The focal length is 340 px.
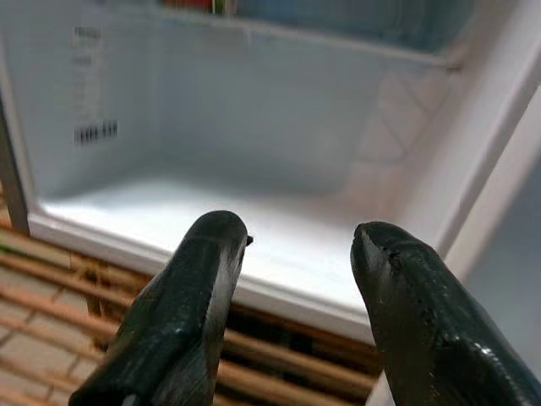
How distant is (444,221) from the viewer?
0.780 ft

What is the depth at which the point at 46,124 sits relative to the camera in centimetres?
32.3

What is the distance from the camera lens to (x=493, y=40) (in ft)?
0.772

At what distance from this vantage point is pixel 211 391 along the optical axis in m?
0.070

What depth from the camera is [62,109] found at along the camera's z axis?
33.4 cm

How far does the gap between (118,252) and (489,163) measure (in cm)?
32.7

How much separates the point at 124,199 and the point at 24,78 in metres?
0.156

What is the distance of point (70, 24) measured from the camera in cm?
31.7

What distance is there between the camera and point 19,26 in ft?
0.907

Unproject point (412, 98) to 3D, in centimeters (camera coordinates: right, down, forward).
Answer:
(15.9, -11.2, 37.4)

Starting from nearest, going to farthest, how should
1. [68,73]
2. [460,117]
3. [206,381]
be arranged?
1. [206,381]
2. [460,117]
3. [68,73]

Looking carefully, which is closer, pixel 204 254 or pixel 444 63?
pixel 204 254

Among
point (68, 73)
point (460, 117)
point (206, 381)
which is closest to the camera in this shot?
point (206, 381)

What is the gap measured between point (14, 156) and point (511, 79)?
39.0cm

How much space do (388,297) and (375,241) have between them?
13 millimetres

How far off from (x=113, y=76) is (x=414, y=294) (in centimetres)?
40.9

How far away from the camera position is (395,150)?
40.5cm

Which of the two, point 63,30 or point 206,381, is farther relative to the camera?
point 63,30

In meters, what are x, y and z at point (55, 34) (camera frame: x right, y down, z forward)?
(-0.190, -0.149, 0.306)

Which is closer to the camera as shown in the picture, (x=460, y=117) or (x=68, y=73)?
(x=460, y=117)

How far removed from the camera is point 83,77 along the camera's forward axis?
0.347 metres

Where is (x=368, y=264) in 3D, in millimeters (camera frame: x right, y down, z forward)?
(26, 16, 88)

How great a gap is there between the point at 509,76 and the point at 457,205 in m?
0.082
